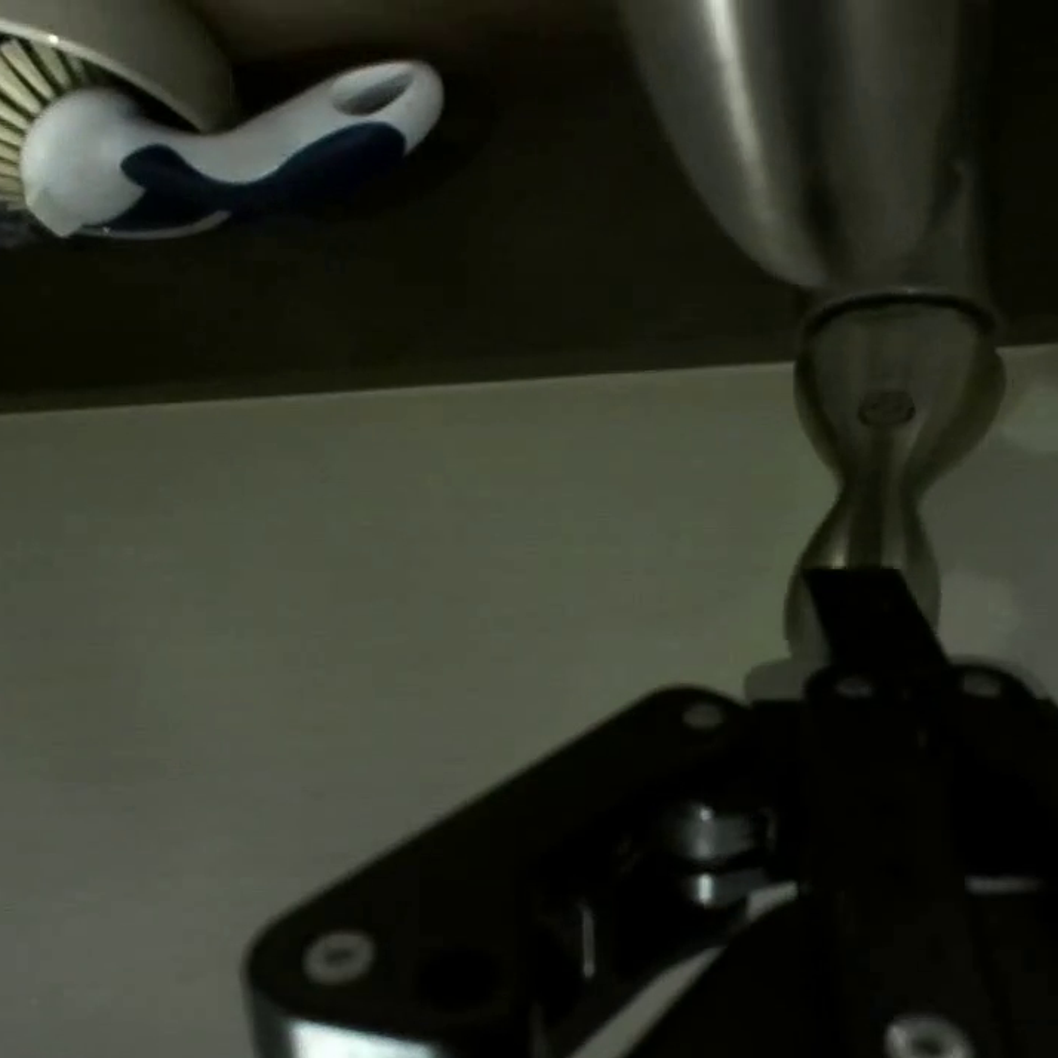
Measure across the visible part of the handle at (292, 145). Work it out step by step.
True size ≈ 10.4 cm
Endpoints: (134, 182), (440, 111)
Size in the image = √((440 − 134)² + (182 − 111)²) = 314 px
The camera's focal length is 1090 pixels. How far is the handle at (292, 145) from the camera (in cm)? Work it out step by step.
Distance = focal length × true size ÷ size in the image = 1090 × 10.4 ÷ 314 = 36.1 cm
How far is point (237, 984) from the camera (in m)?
0.081
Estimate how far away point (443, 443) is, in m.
0.407
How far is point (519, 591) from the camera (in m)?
0.385
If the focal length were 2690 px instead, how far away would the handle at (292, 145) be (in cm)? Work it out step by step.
Distance = focal length × true size ÷ size in the image = 2690 × 10.4 ÷ 314 = 89.1 cm
